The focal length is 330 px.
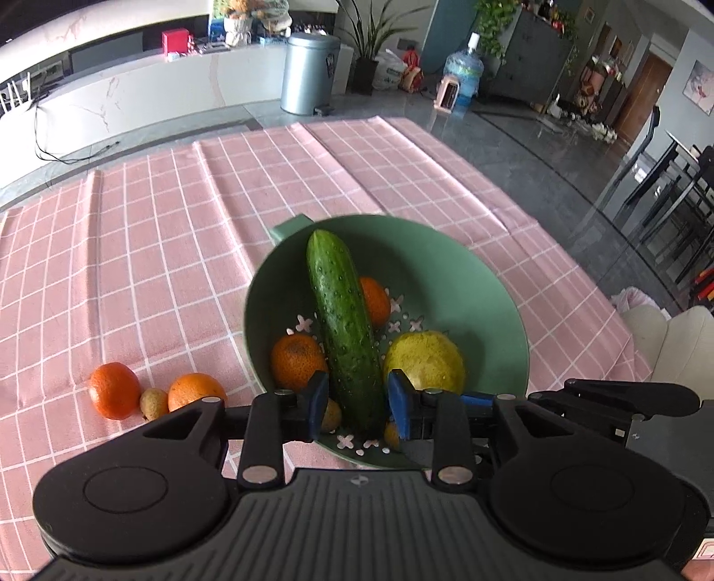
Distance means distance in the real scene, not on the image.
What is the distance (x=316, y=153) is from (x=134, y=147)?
116.0 cm

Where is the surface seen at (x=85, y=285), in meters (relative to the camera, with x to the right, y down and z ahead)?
(-0.273, -0.013, 0.251)

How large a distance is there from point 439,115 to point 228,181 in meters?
1.834

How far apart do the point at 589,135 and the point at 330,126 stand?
4.391 meters

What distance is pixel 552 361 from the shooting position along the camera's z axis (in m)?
0.316

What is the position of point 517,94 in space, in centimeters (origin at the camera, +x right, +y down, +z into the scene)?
(144.4, -185.0, 234.9)

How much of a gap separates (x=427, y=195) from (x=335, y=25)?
1.817 meters

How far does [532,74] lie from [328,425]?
3.297 metres

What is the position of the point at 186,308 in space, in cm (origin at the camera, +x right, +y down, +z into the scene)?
(-15.3, 0.8, 26.8)

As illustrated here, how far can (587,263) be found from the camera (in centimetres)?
122.6

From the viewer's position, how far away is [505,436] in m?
0.075

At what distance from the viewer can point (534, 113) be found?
272.4cm

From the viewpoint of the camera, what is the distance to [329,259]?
0.232 metres

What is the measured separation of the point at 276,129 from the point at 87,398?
0.469 meters

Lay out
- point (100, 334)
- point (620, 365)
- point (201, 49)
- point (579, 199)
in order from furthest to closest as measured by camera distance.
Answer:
1. point (579, 199)
2. point (201, 49)
3. point (620, 365)
4. point (100, 334)

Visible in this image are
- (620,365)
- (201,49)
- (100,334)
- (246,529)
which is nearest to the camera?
(246,529)

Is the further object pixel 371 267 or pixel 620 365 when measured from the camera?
pixel 620 365

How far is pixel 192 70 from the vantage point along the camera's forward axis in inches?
43.64

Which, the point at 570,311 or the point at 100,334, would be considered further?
the point at 570,311

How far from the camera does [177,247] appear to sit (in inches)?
12.05

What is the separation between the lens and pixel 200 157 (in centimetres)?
40.2

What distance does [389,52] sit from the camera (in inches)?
67.72

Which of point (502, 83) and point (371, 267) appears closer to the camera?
point (371, 267)
